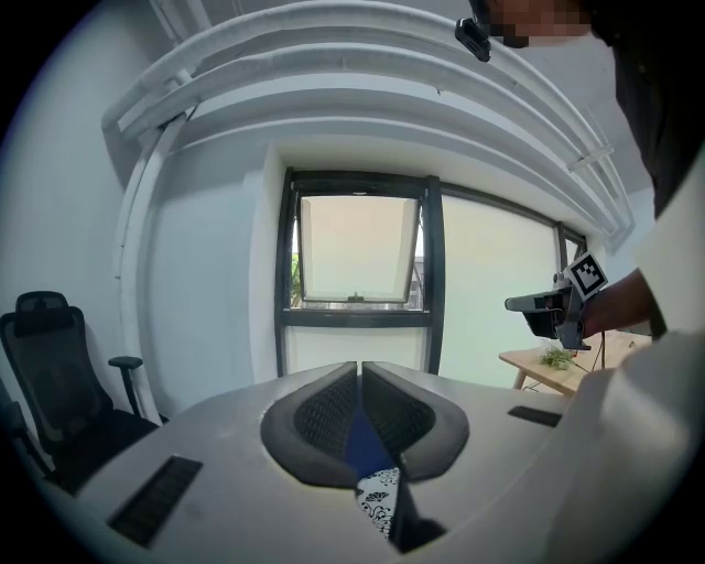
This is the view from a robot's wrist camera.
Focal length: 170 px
i need the depth for point [499, 216]
Answer: Estimated at 98.6 cm.
distance from camera to point [470, 334]?
Answer: Looks like 98.4 cm.
Does point [400, 338] lie beyond 60 cm of the camera? Write 1 for yes and 0 for no.
Answer: 1
Which one is less deep in the scene, point [242, 226] or point [434, 336]?
Answer: Point [242, 226].
Are the camera and point [500, 347] less than 60 cm apart? Write 1 for yes and 0 for no.
Answer: 0
How far from the camera would you say point [198, 272] is?
Answer: About 58.3 cm.
What is the Euclidean distance between point [500, 347] and point [400, 338]?
Answer: I get 89.3 cm.
